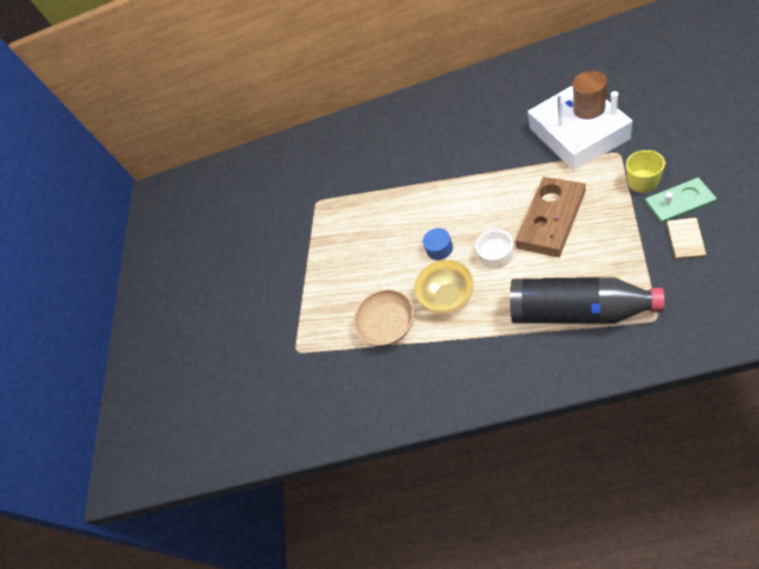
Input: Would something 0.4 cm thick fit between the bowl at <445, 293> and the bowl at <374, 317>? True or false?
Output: true
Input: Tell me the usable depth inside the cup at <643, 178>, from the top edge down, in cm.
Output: 3.7 cm
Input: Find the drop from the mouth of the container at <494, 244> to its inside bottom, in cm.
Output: 2.2 cm
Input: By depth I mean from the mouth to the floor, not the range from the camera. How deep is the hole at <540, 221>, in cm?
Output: 1.3 cm
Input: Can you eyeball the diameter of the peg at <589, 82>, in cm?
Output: 4.8 cm
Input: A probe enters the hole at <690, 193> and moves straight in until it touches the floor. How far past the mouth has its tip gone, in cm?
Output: 0.5 cm
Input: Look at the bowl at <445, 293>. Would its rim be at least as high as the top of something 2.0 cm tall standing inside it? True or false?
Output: true
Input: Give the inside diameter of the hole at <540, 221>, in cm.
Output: 1.9 cm
